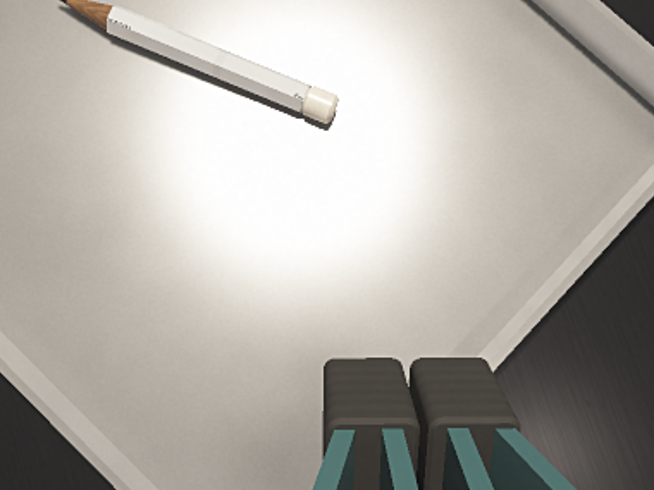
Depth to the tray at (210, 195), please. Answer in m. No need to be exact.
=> 0.21
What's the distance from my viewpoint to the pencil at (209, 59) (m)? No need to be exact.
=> 0.20
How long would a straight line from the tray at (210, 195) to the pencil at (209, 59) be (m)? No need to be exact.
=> 0.04
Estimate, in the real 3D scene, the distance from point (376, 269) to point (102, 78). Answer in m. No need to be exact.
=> 0.11
